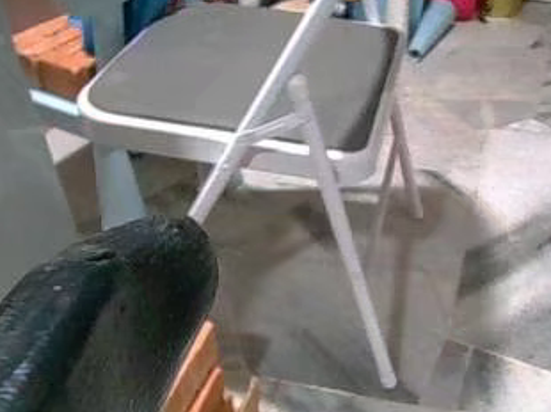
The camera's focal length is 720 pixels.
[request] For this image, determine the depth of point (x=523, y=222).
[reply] Approximately 51.1 inches.
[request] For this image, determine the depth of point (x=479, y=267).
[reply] Approximately 47.9 inches.
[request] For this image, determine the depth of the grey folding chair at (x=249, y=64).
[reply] Approximately 38.6 inches.
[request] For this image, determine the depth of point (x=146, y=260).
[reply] Approximately 3.4 inches.
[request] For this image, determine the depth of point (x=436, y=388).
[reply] Approximately 40.5 inches.
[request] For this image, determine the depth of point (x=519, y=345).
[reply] Approximately 42.4 inches.
